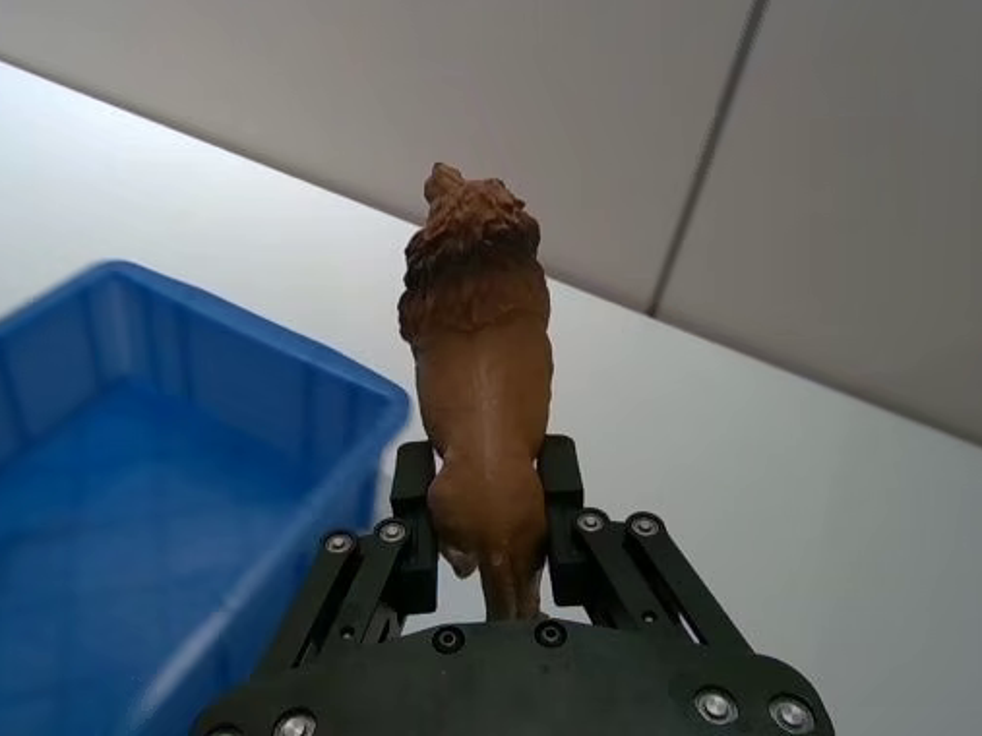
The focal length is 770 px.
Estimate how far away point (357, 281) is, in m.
0.516
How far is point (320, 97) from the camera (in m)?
0.583
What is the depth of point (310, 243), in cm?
54.4
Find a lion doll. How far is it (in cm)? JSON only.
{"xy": [477, 339], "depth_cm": 16.3}
